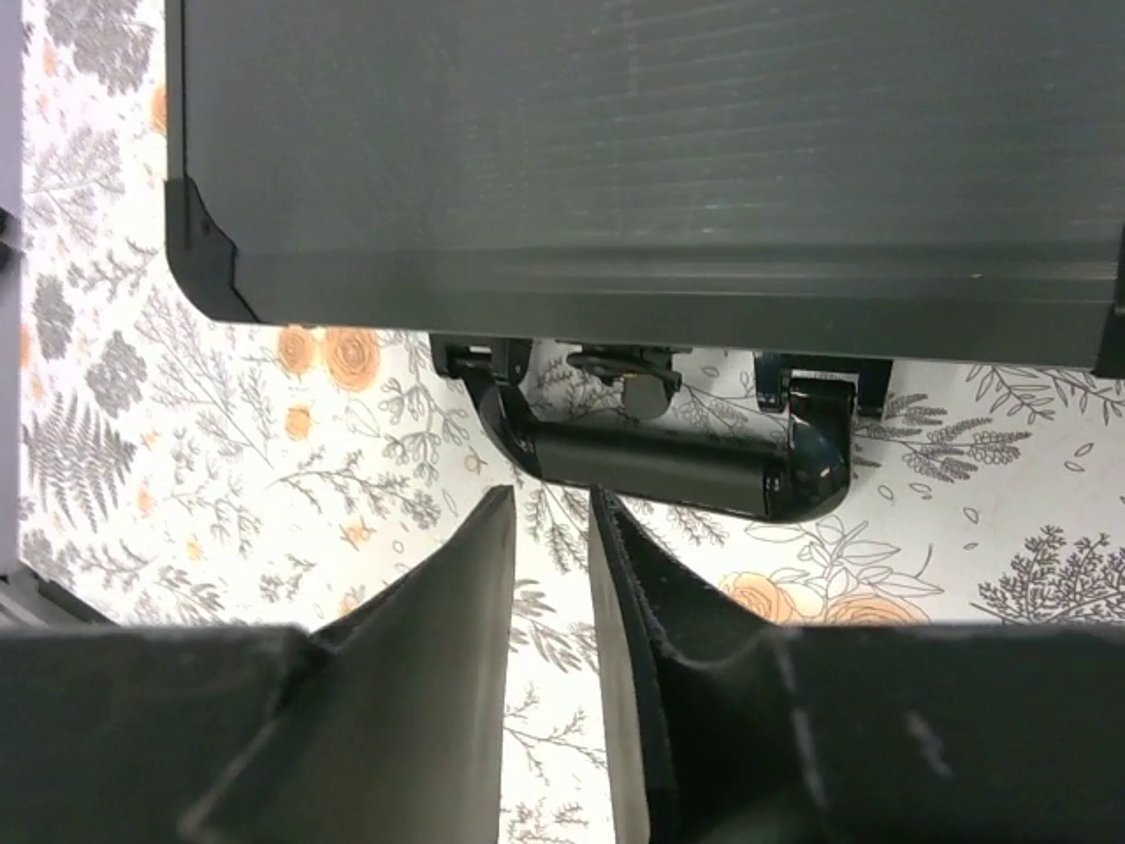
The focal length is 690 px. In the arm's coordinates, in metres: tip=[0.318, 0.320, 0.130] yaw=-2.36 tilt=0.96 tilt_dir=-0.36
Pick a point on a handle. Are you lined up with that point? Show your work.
Handle: pixel (668, 466)
Going straight down, the gripper lands at: (697, 465)
Offset right in the picture ≈ -0.011 m
Offset up in the picture ≈ -0.001 m
Picture right, in the arm's axes = (cos(yaw), sin(yaw)) = (cos(-2.36), sin(-2.36)) = (-0.710, -0.704)
Picture up, in the arm's axes = (-sin(yaw), cos(yaw)) = (0.704, -0.710)
Move = offset right · picture right + offset up · picture up = -0.011 · (-0.710, -0.704) + (-0.001) · (0.704, -0.710) = (0.007, 0.008) m
Target = tip + move = (0.318, 0.320) + (0.007, 0.008) = (0.325, 0.328) m
Distance to move = √(0.007² + 0.008²) = 0.011 m
Lined up (within 0.02 m)? 0.011 < 0.02, so yes
